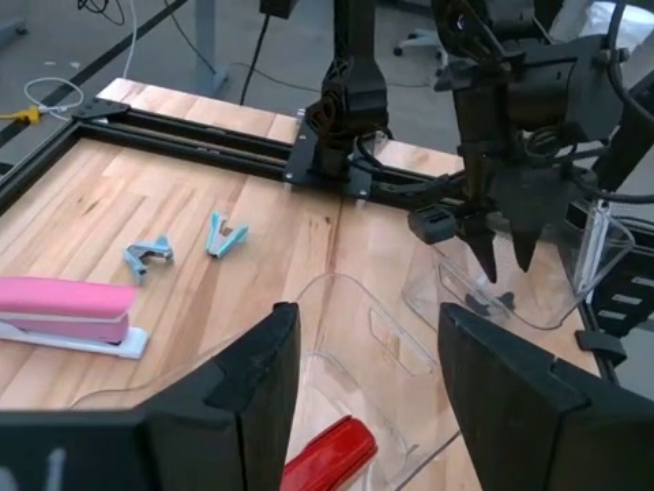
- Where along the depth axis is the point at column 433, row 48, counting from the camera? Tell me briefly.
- Roughly 351.3 centimeters.
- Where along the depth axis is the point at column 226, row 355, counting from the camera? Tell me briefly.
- Roughly 7.7 centimeters.
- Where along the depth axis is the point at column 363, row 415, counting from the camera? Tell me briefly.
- Roughly 42.1 centimeters.
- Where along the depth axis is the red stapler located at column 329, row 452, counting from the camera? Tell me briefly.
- Roughly 33.9 centimeters.
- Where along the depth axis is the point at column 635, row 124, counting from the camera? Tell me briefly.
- Roughly 52.2 centimeters.
